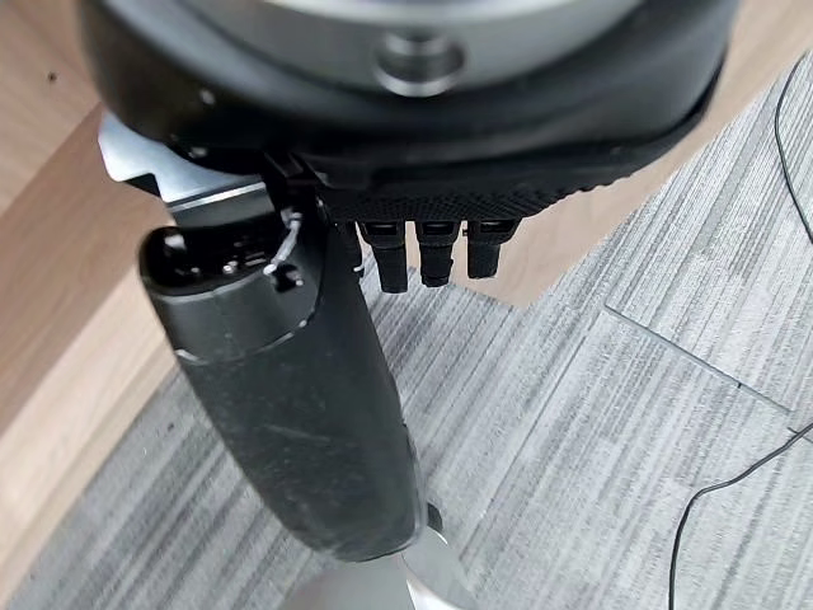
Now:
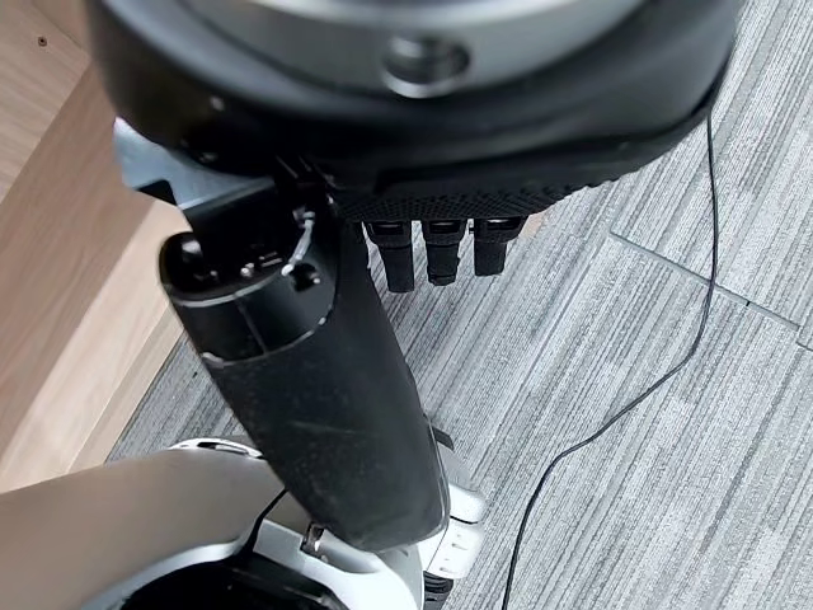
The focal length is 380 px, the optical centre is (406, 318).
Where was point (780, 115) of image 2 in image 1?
[767, 204]
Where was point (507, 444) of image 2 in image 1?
[498, 521]
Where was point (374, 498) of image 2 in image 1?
on the gripper
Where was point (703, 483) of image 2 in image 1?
[698, 572]
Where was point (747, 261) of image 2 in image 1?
[738, 343]
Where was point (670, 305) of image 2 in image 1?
[663, 383]
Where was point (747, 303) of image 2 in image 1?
[739, 385]
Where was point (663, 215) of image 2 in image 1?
[657, 292]
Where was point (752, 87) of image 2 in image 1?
[741, 177]
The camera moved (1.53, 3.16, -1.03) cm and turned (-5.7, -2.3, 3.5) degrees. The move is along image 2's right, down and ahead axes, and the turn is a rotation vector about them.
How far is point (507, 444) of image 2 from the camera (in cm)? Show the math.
In image 1: (498, 521)
Lens distortion: small
Without the rotation = (498, 521) rotated by (5.7, 2.3, -3.5) degrees = (520, 471)
Shift in y = 471 - 444 = 27 px
Pixels from centre = 471 - 318 = 153 px
Depth = (focal length * move down - pixels from centre * move ahead) / shift = (380 * 3.16 - 153 * (-1.03)) / 27 = (1200.8 - (-157.59)) / 27 = 1358.39 / 27 = 50.3 cm
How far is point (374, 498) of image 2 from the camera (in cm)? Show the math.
In image 1: it moves with the camera, so can't triangulate
Depth by eye ~ 9.8 cm
